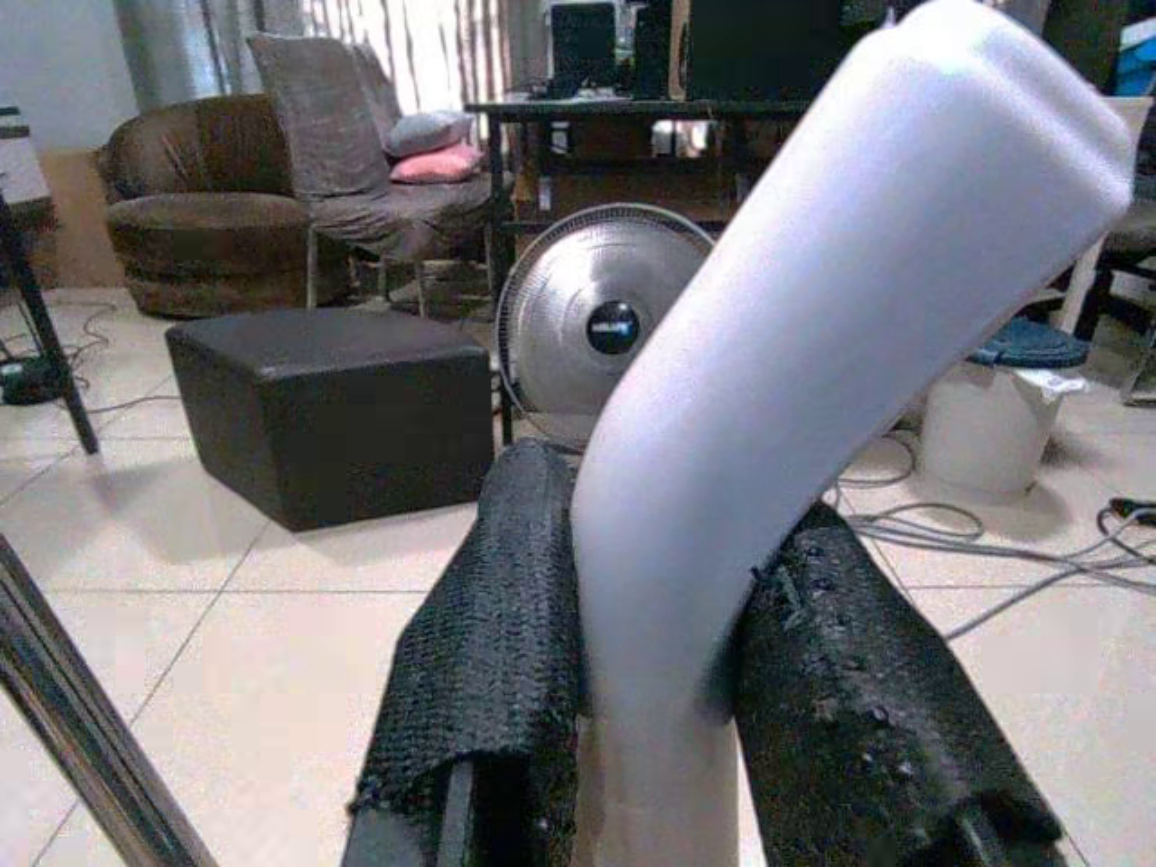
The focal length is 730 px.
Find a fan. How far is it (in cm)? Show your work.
Position in the image: (587, 293)
Endpoints: (517, 405), (646, 206)
Size in pixels = sqrt((646 - 517)^2 + (405 - 206)^2) = 237 px
Real size ≈ 39.5 cm
Depth = focal length * real size / size in pixels = 730 * 39.5 / 237 = 121.7 cm
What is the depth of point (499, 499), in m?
0.08
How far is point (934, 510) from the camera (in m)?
1.22
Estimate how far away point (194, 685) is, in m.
0.89
